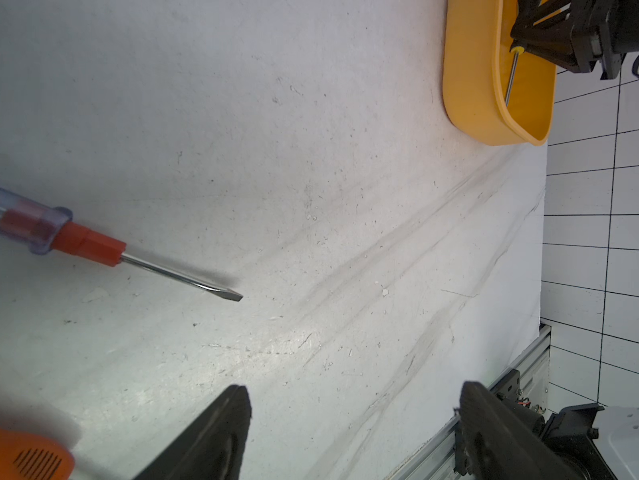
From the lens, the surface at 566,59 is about 24.1 centimeters away.
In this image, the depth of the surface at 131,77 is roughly 14.3 centimeters.
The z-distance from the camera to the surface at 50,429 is 13.7 centimeters.
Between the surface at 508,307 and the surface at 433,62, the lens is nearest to the surface at 433,62.
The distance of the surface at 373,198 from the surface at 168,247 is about 15.9 centimeters.
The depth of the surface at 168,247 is 15.6 centimeters.
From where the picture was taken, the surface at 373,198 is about 23.8 centimeters away.
